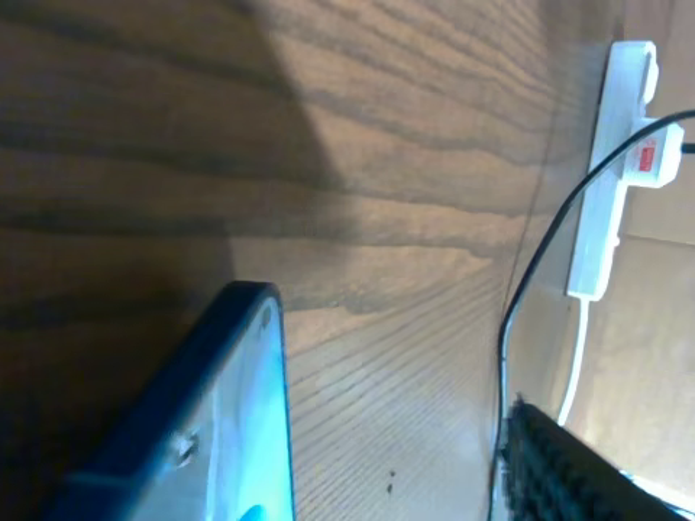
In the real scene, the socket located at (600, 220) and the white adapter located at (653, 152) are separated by 0.06 meters, point to point.
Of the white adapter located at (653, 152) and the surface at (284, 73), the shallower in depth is the surface at (284, 73).
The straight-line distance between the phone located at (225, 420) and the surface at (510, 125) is 0.18 meters.
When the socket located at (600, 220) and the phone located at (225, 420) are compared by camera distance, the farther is the socket.
